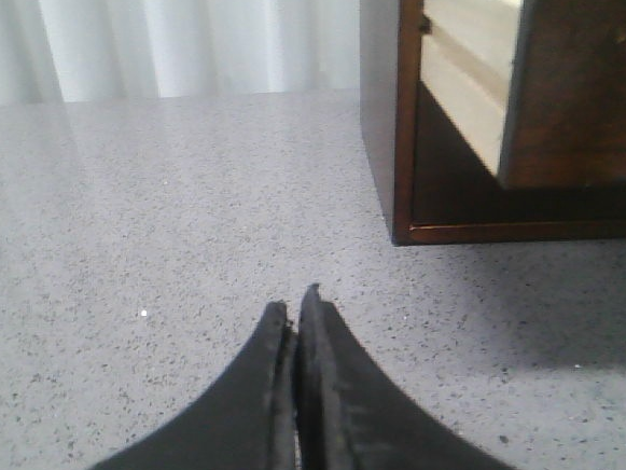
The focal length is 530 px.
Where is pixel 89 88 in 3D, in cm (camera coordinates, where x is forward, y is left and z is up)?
(73.9, 31.5, 20.6)

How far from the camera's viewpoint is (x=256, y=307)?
311 mm

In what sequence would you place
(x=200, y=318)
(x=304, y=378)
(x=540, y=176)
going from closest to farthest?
(x=304, y=378) < (x=540, y=176) < (x=200, y=318)

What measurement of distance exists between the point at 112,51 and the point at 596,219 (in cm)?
62.9

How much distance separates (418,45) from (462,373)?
0.18m

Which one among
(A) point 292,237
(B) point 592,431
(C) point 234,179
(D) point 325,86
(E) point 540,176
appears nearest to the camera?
(E) point 540,176

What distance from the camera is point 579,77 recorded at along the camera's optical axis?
0.545ft

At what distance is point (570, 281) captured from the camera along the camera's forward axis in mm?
320

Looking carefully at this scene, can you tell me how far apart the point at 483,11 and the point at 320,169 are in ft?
0.98

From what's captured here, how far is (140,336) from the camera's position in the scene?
29.4cm

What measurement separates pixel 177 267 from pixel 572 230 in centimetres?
26.5

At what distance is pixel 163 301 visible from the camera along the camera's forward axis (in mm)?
322

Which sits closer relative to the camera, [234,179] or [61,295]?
[61,295]

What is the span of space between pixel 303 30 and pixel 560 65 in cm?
59.1

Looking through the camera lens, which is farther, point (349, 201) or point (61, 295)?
point (349, 201)

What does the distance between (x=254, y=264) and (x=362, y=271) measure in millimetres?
72

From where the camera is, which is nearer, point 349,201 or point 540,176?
point 540,176

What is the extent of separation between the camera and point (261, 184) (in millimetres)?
466

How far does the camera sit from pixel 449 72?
0.25 meters

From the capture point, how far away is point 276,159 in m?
0.52

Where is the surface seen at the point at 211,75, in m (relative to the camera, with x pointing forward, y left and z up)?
(0.732, 0.142, 0.222)

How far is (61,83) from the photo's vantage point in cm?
73.4

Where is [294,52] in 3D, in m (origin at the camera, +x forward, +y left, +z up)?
(0.719, 0.025, 0.250)
